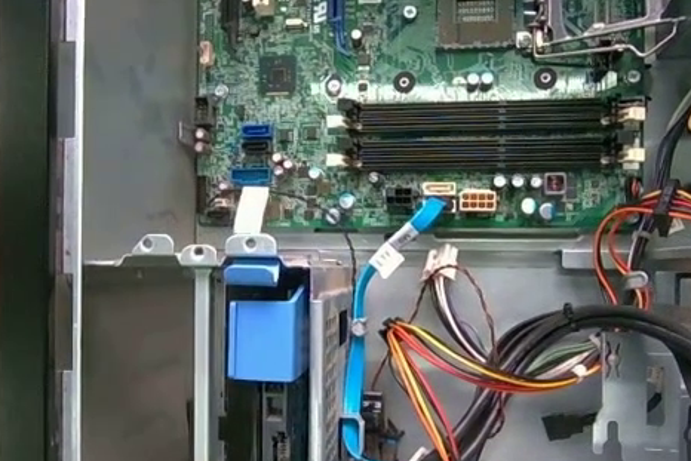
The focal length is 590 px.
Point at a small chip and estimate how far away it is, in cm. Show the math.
Pixel: (276, 68)
Edges: (278, 57), (278, 95)
Span in the image = 95 - 57 = 38 px
True span: about 2.2 cm
Depth = focal length * true span / span in the image = 590 * 2.2 / 38 = 34.2 cm
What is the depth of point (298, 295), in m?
0.196
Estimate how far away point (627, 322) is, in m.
0.253
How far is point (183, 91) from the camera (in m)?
0.330
